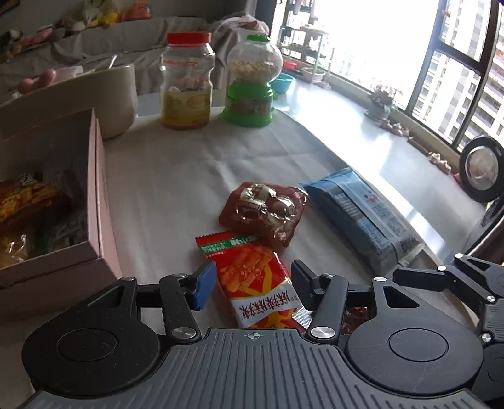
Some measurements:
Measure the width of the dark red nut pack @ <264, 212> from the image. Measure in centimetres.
7.2 cm.
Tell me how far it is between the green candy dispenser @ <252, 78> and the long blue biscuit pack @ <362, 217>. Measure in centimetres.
25.5 cm.
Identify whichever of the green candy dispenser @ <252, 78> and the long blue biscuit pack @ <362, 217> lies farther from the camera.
The green candy dispenser.
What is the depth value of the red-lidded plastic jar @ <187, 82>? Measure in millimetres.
287 mm.
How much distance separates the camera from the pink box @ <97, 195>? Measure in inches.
6.1 in.
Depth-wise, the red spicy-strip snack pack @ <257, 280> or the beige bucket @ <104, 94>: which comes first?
The red spicy-strip snack pack.
